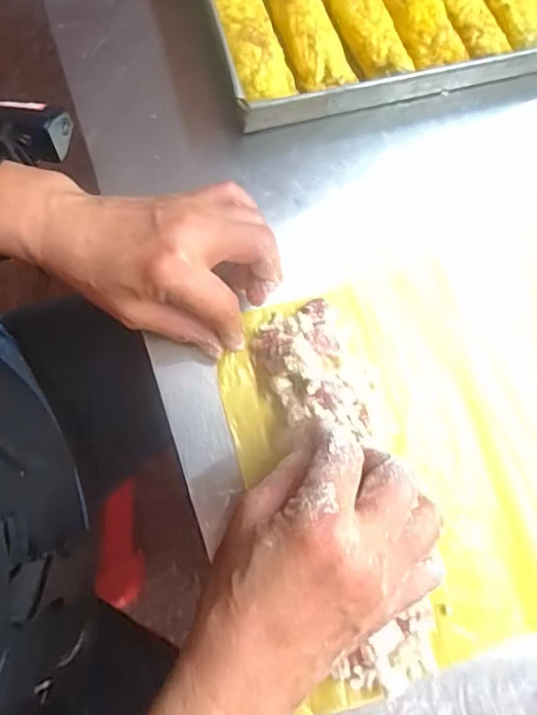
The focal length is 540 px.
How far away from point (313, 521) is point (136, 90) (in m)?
0.31

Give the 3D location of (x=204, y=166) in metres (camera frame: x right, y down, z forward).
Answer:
(-0.047, -0.141, 0.370)

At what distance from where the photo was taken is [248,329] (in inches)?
13.99

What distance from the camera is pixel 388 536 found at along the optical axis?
0.878ft

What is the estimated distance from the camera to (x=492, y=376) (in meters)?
0.35

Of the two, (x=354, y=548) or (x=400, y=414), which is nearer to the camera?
(x=354, y=548)

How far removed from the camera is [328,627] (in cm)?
26.4

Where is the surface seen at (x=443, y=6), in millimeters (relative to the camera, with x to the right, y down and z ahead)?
(134, -266, 364)

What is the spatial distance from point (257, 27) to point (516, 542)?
1.194ft

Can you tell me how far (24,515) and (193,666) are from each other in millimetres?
135

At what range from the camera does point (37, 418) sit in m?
0.39

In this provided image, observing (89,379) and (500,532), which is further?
(89,379)

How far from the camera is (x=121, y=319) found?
1.025ft

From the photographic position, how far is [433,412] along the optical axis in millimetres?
356

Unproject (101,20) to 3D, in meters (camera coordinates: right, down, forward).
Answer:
(-0.136, -0.271, 0.380)

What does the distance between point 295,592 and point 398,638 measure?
3.92 inches

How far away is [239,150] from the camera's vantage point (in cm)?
37.4

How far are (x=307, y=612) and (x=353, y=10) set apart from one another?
375mm

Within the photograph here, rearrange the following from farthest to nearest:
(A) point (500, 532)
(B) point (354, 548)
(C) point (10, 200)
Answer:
1. (A) point (500, 532)
2. (C) point (10, 200)
3. (B) point (354, 548)

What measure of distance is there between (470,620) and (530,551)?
5.0cm

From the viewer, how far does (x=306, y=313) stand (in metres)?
0.34

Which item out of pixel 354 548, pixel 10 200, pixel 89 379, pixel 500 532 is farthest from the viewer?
pixel 89 379
